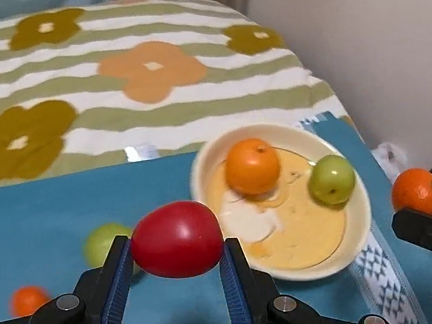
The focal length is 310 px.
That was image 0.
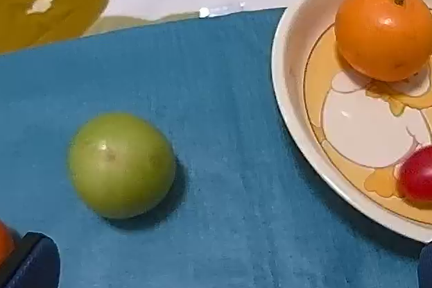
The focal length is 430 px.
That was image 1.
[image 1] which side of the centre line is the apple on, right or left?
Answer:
left
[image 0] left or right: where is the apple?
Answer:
right
